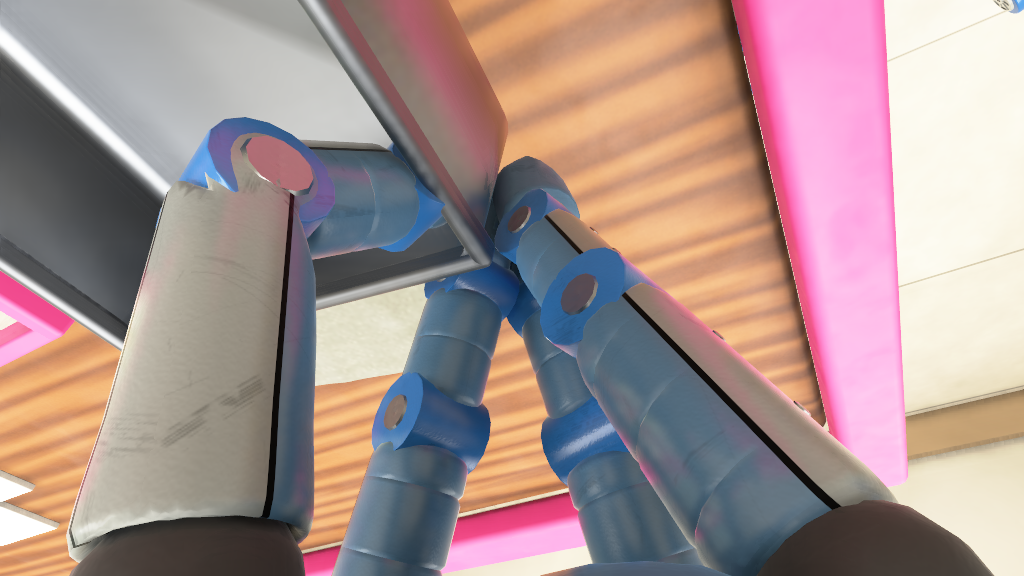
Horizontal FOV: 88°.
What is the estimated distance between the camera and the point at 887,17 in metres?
0.88

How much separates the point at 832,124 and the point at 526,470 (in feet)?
1.16

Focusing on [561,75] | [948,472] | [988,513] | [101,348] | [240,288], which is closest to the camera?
[240,288]

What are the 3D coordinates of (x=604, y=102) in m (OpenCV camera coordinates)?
(0.041, -0.082, 0.237)

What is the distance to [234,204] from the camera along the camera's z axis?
6.3 cm

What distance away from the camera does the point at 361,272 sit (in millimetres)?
127

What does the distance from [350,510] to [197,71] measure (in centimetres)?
46.9

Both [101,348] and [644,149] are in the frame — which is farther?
[101,348]

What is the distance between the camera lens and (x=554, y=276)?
0.09 meters

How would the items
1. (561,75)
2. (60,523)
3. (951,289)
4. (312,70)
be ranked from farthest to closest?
(951,289), (60,523), (561,75), (312,70)

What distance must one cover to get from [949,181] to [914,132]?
16.5cm

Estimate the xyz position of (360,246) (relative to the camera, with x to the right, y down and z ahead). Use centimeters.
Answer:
(-2.6, -0.7, 9.1)

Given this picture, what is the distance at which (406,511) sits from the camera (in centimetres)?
9.4

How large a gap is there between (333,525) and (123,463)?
56.3 cm

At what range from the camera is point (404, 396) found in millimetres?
106

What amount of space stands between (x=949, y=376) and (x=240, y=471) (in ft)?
6.43

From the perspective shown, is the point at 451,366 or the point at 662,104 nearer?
the point at 451,366

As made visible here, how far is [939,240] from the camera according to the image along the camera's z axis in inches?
46.88

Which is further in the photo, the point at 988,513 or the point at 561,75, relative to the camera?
the point at 988,513

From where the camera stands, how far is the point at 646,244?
0.955ft

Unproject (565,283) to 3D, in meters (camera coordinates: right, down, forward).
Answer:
(0.009, -0.001, 0.088)

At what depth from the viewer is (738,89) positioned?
0.764 feet

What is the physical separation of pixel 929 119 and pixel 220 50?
1.24m
